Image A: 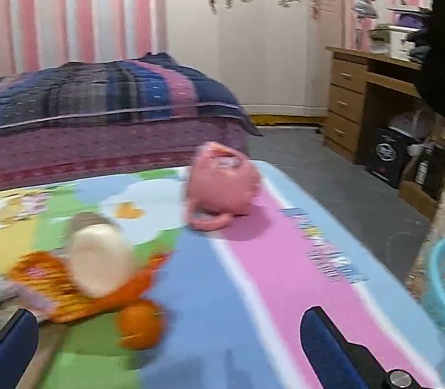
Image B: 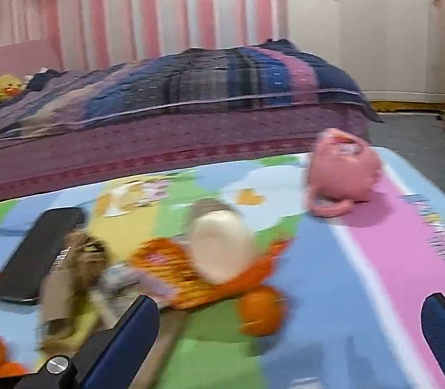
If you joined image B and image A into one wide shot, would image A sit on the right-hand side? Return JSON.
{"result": "yes"}
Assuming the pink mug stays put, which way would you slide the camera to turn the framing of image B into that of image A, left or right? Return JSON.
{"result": "right"}
